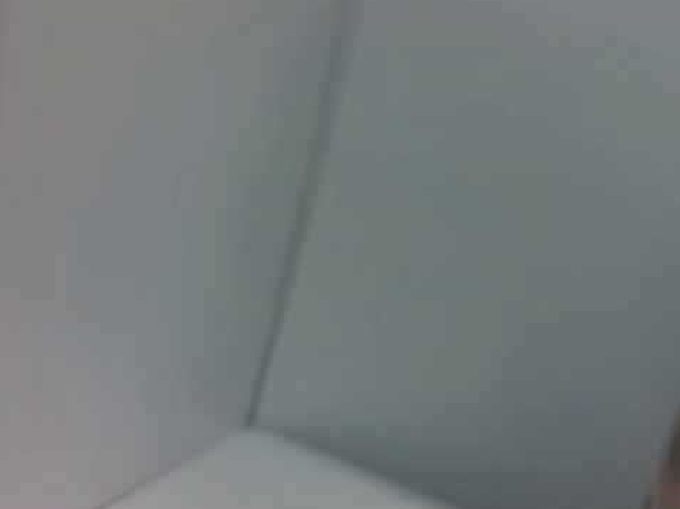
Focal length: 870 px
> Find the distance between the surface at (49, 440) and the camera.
0.492 meters
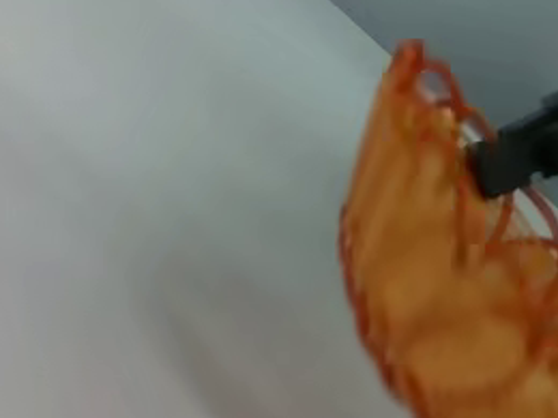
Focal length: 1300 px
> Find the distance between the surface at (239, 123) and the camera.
0.579 meters
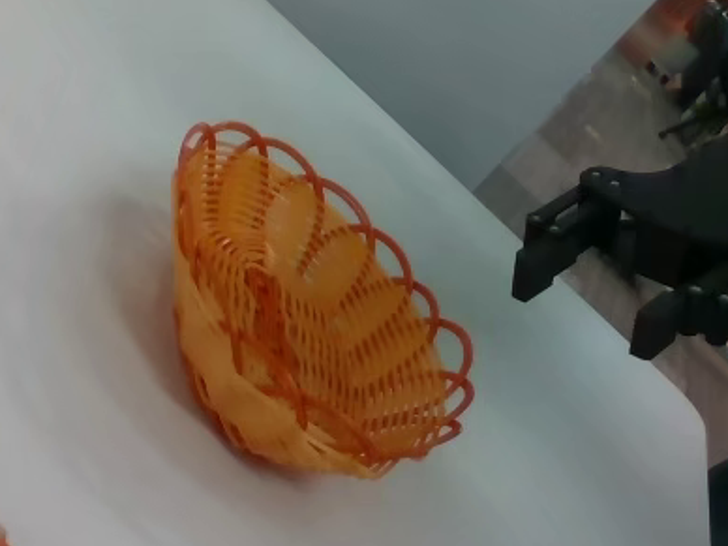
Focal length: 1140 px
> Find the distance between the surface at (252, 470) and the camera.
0.382 meters
